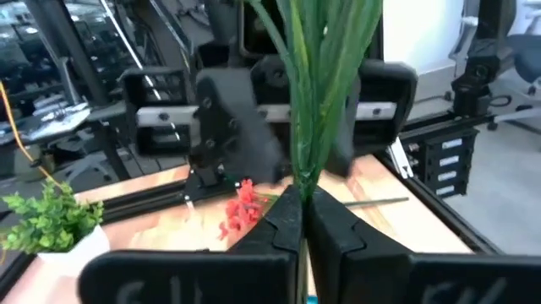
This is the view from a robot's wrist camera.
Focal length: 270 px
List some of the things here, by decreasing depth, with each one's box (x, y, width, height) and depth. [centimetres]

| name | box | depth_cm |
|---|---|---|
| black drawer cabinet | [404, 128, 74, 70] | 64.1 |
| red flower | [219, 180, 50, 60] | 48.6 |
| green potted plant | [1, 180, 109, 96] | 41.2 |

